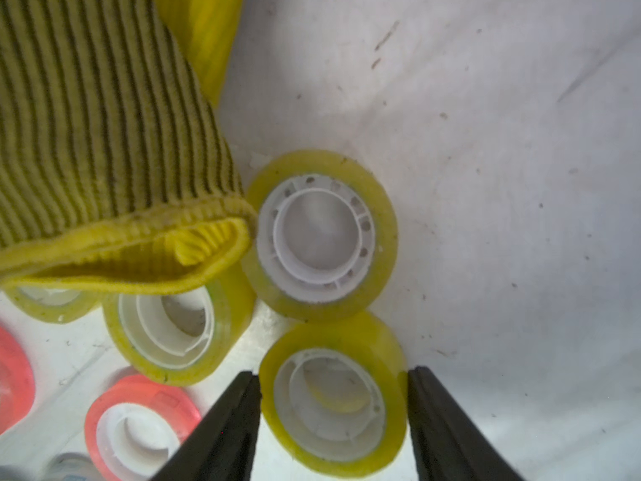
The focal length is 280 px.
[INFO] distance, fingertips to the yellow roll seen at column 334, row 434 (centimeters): 1.7
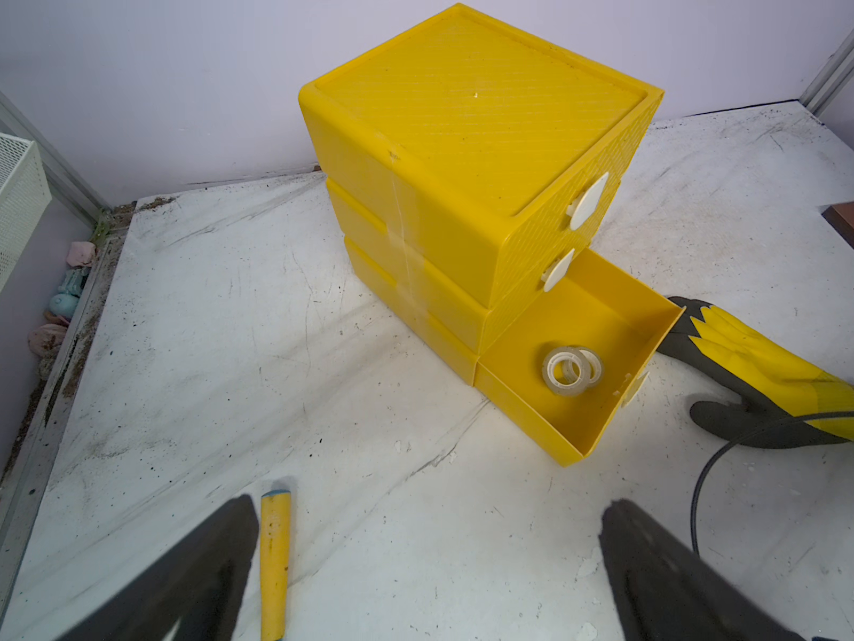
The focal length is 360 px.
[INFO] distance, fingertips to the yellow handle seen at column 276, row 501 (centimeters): 28.4
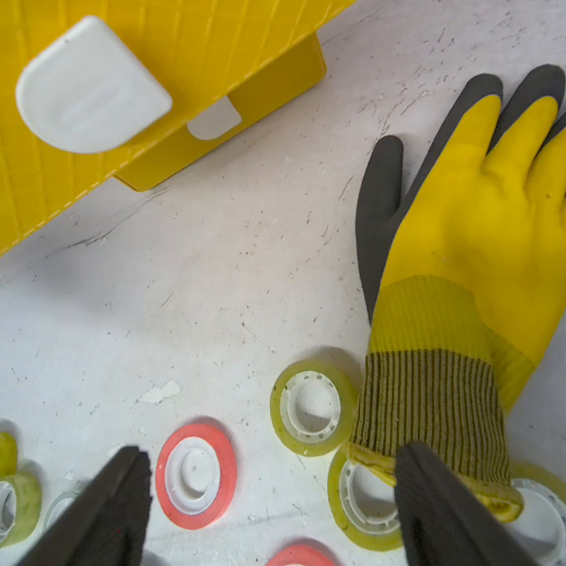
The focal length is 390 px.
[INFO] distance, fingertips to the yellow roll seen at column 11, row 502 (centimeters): 30.7
